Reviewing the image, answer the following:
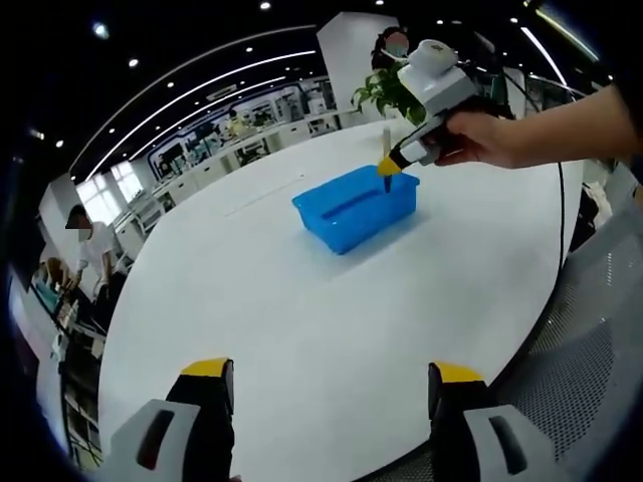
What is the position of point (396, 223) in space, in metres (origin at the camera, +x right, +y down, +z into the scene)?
(0.095, -0.053, 0.305)

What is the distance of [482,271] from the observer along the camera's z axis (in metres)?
0.205

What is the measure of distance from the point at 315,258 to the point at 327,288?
0.058 metres

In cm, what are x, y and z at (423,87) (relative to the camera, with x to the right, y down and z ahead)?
(8.8, -16.7, 14.1)

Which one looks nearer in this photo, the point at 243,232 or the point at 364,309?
the point at 364,309

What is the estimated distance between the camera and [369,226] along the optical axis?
0.906 ft

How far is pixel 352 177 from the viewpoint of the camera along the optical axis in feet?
1.160

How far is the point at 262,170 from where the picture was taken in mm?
733

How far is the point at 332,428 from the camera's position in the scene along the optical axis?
0.134 metres

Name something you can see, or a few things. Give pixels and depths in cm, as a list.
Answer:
- table (300,291): 25.3 cm

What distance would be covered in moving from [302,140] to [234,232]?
2504 mm

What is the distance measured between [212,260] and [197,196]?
66.4 cm

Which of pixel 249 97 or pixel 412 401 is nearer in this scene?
pixel 412 401

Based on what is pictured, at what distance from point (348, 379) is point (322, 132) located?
4066 mm

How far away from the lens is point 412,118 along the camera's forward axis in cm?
53.8

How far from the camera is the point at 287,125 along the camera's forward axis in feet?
7.448

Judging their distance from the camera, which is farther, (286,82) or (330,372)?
(286,82)

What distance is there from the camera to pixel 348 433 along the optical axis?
0.421 ft
